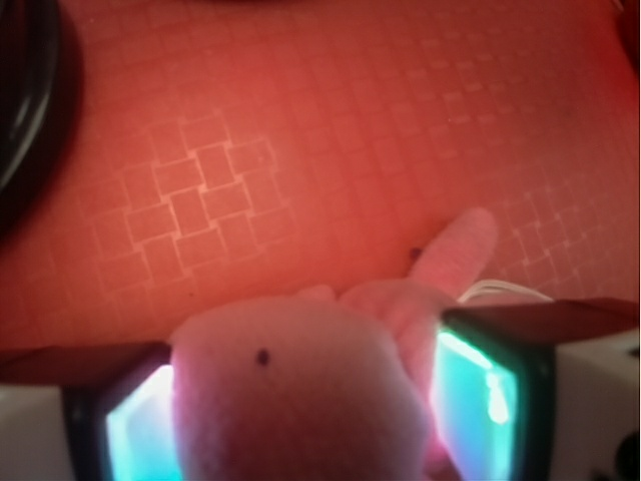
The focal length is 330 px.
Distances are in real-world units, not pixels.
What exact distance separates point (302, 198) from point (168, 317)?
0.037m

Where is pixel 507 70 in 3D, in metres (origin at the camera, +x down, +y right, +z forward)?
(-0.046, 0.053, 0.082)

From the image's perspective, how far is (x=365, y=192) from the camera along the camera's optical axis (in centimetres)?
7.3

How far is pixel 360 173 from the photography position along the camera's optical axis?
0.074 metres

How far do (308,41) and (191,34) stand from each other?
27 millimetres

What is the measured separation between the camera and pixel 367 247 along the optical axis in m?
0.072

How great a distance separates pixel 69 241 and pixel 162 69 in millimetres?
42

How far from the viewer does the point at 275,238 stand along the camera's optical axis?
0.229 feet

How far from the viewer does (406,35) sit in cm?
7.9

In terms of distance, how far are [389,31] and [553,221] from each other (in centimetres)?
6.3

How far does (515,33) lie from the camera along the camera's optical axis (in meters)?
0.084

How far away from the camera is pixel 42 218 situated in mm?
64

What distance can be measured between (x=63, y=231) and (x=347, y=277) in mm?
59

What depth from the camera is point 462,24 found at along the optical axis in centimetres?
8.2

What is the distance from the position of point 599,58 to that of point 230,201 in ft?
0.384

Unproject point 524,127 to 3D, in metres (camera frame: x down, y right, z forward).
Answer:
(-0.030, 0.056, 0.081)

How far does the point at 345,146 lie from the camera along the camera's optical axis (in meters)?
0.074

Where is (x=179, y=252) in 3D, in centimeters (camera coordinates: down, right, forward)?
(0.1, -2.5, 6.7)
